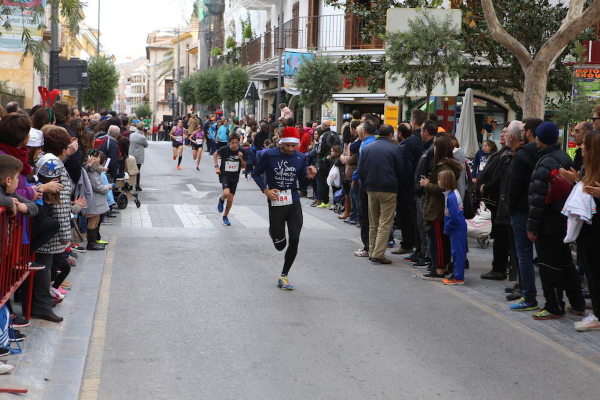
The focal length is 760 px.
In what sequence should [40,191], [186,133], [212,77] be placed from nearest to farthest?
[40,191] < [186,133] < [212,77]

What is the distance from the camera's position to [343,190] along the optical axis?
16.3m

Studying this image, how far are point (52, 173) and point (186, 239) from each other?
5.45 metres

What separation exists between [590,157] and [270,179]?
3.82m

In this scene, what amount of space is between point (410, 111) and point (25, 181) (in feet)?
75.1

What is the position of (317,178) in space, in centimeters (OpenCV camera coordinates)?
(43, -53, 1873)

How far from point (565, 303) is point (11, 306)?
226 inches

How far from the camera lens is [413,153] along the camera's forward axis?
1148 cm

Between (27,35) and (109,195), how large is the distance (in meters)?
2.93

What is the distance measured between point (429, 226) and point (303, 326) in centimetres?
349

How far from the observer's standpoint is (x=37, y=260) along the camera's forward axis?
7027 mm

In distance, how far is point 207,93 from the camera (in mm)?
60438

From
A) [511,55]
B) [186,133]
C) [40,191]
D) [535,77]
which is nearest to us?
[40,191]

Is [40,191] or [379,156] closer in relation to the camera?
[40,191]

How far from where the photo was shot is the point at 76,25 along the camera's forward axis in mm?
12367

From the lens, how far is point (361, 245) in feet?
42.0

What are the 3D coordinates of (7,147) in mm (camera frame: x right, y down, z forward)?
(-2494, -452, 6520)

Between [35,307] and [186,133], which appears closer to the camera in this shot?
[35,307]

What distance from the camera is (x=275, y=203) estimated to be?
9.25 m

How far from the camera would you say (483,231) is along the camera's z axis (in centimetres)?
1252

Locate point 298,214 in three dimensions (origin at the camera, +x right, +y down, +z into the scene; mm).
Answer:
(-20, 175, 9352)

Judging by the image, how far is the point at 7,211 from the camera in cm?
582

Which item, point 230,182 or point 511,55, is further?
point 511,55
